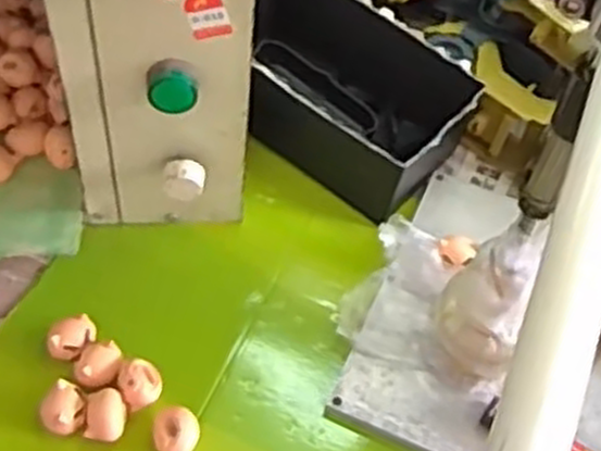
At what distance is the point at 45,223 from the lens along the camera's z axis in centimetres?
55.8

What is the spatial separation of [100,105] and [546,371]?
32.9cm

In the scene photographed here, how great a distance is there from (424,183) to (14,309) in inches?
11.48

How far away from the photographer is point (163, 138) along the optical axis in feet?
1.663

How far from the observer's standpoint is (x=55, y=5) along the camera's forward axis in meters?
0.426

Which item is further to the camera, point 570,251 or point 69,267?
point 69,267

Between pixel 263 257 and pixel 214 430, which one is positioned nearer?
pixel 214 430

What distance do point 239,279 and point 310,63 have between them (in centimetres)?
17.8

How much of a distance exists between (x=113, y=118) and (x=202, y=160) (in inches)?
2.44

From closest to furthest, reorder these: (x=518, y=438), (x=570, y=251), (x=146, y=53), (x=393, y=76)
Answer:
1. (x=518, y=438)
2. (x=570, y=251)
3. (x=146, y=53)
4. (x=393, y=76)

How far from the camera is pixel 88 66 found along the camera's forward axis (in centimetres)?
46.0

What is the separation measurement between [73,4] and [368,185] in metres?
0.228

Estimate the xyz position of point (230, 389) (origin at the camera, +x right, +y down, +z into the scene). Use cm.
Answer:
(-4.3, 10.1, 52.2)

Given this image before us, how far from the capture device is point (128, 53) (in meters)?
0.455

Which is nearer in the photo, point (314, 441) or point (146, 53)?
point (146, 53)

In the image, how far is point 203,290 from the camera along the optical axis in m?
0.559

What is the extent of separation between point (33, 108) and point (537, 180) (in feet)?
1.178

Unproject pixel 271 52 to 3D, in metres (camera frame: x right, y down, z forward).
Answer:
(-0.022, -0.127, 0.641)

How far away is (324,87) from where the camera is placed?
640mm

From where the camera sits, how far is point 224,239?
22.85 inches

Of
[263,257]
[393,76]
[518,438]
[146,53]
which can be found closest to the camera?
[518,438]

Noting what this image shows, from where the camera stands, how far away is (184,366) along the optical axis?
0.529m

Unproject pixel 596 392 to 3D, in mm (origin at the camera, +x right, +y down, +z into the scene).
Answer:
(182, 103, 532)
